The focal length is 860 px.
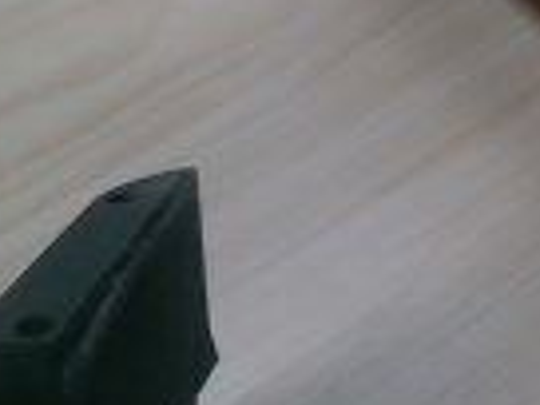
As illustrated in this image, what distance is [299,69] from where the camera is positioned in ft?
0.551

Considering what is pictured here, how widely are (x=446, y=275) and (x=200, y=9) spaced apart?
7.4 cm

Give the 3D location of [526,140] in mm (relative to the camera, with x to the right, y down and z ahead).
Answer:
(48, -12, 157)

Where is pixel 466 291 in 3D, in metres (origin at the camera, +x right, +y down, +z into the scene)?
(0.034, 0.015, 0.145)

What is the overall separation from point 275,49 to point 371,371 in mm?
67

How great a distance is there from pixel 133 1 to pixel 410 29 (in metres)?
0.056

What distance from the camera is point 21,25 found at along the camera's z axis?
0.177 m

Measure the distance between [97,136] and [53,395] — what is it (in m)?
0.098

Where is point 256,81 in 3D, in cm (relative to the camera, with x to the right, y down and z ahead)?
(-0.2, -2.3, 16.7)

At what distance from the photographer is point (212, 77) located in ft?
0.553

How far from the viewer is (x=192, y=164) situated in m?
0.160

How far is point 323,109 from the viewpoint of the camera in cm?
16.4

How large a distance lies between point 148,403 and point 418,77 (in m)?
0.099

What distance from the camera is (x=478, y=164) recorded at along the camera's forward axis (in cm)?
15.6

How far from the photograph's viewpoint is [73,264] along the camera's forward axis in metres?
0.084

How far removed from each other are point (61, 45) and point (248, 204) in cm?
5.1

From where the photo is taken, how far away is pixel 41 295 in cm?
7.9

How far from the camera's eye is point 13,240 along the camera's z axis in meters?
0.156
